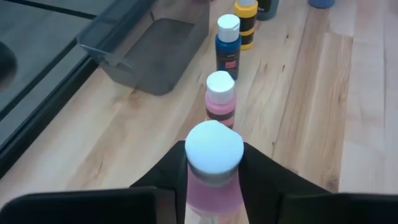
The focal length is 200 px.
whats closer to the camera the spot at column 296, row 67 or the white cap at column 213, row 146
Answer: The white cap at column 213, row 146.
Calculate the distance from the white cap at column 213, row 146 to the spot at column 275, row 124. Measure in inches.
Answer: 8.0 inches.
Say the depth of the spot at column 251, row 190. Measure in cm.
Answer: 8.0 centimetres.
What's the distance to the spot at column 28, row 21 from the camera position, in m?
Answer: 2.019 metres.
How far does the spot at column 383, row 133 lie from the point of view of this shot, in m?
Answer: 0.250 metres.
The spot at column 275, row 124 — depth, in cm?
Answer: 27.0 centimetres.
